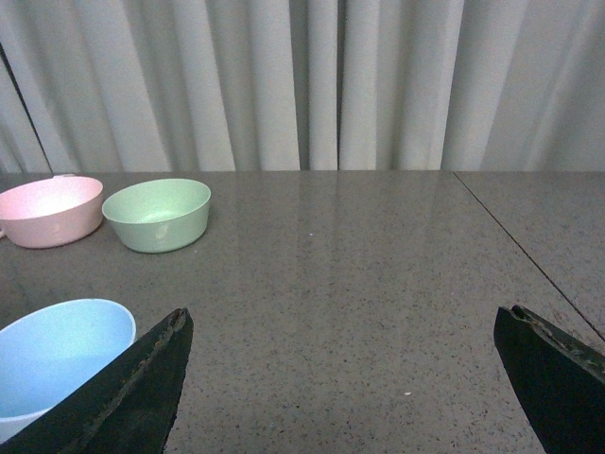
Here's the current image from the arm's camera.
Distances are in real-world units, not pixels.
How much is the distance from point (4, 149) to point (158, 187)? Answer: 34.5 cm
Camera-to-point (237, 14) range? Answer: 52.4 cm
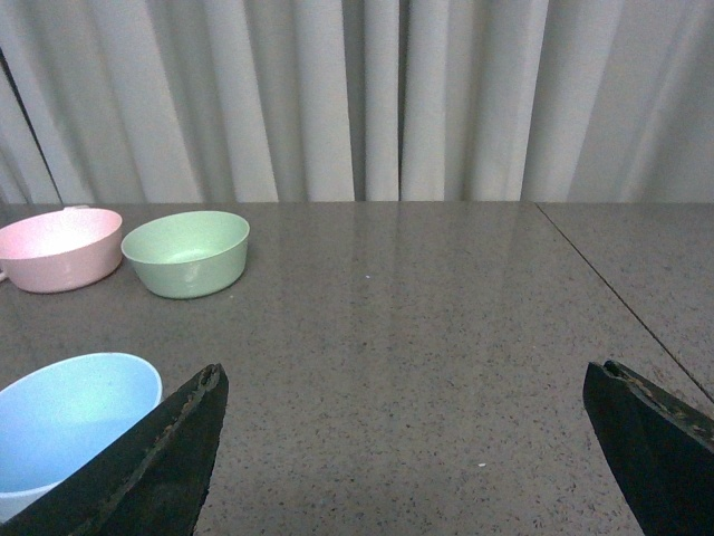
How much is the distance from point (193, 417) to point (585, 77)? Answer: 62.8 cm
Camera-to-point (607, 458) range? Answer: 9.4 cm
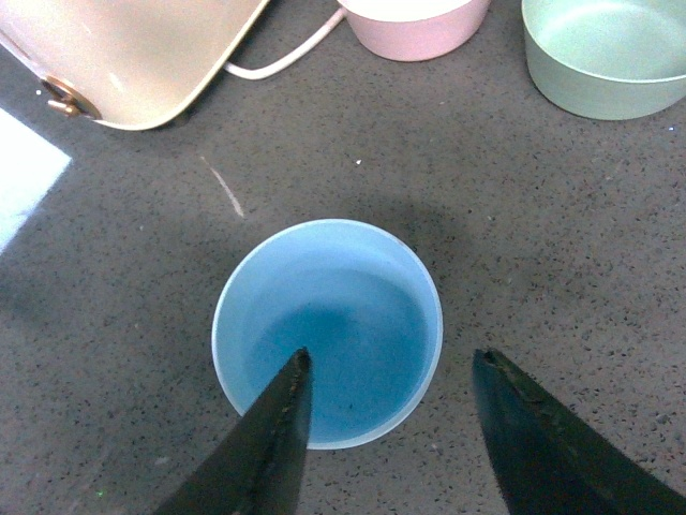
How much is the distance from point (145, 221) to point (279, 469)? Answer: 26.2 cm
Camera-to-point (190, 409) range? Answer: 24.0 cm
